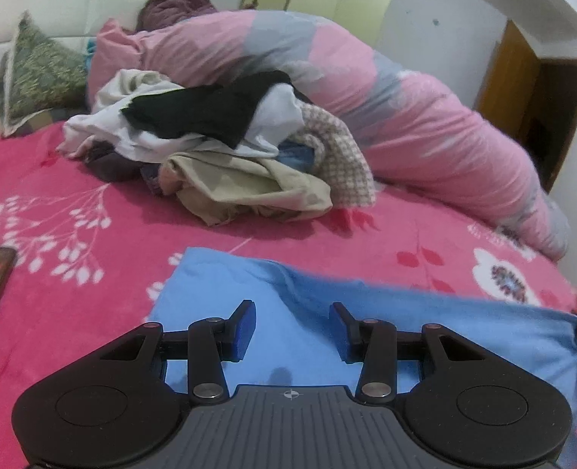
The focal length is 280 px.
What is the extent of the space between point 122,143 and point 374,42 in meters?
2.036

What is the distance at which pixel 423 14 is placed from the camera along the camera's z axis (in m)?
1.736

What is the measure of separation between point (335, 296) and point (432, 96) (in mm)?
569

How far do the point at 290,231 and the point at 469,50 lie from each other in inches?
107.36

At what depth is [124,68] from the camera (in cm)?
40.0

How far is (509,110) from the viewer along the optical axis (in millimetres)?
1792

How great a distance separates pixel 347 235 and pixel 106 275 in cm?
33.4

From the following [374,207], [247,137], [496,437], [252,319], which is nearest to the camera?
[496,437]

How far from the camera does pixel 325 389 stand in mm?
60

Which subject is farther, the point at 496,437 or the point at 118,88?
the point at 118,88

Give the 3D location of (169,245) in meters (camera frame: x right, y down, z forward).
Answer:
(-0.125, 0.011, 0.282)

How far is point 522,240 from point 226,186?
104.6cm

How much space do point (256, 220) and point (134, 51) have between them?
0.408 metres

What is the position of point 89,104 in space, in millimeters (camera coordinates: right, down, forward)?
(-402, -266, 431)

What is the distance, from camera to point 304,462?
3.8cm

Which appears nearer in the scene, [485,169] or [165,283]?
[165,283]

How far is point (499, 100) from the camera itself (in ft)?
5.618

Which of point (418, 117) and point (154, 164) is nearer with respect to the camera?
point (154, 164)

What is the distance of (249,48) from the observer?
44.0 cm

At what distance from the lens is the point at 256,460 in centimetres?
3.8

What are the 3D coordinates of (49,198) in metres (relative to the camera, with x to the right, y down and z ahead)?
(-0.306, -0.048, 0.269)

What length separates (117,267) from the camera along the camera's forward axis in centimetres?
23.0

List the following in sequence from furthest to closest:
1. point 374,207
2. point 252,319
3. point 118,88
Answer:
1. point 374,207
2. point 118,88
3. point 252,319
